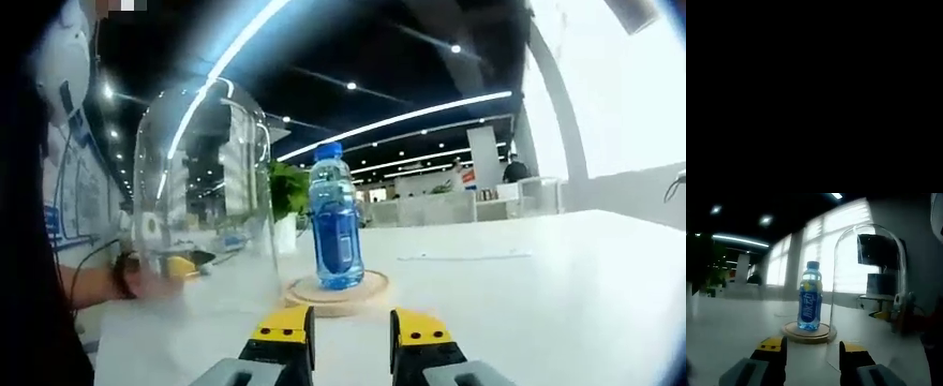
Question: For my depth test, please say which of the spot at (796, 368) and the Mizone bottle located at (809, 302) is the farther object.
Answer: the Mizone bottle located at (809, 302)

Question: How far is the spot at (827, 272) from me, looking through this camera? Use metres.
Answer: 1.85 m

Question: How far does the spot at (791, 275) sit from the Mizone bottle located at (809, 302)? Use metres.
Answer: 2.47 m

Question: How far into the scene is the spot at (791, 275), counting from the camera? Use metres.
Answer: 2.66 m

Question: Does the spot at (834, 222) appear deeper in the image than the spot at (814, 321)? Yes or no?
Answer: yes

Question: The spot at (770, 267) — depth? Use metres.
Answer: 3.86 m

